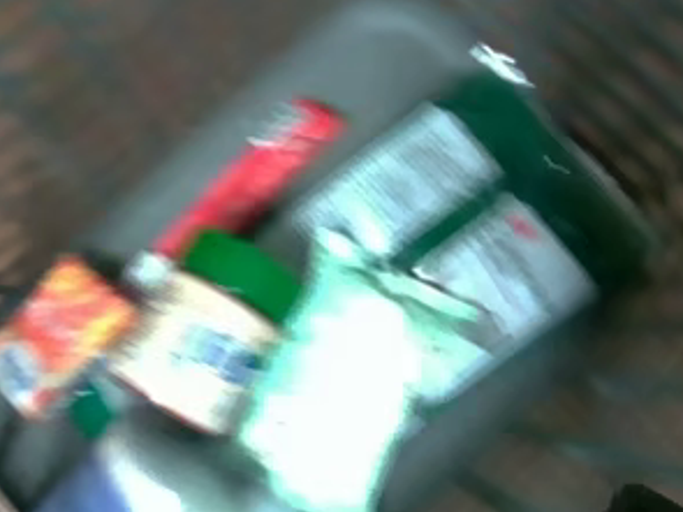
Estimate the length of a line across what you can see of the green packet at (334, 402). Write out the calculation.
Physical size ~ 13.0 cm
Edge pixels: (284, 499), (402, 273)
Size in pixels = sqrt((402 - 284)**2 + (499 - 273)**2) = 255 px
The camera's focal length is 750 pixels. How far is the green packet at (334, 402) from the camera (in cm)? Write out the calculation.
Distance from the camera = focal length * physical size / size in pixels = 750 * 13.0 / 255 = 38.2 cm
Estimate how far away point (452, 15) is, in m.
0.421
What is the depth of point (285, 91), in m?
0.436
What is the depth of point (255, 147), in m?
0.429
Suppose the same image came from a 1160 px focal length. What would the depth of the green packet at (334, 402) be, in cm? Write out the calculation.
Distance from the camera = focal length * physical size / size in pixels = 1160 * 13.0 / 255 = 59.1 cm
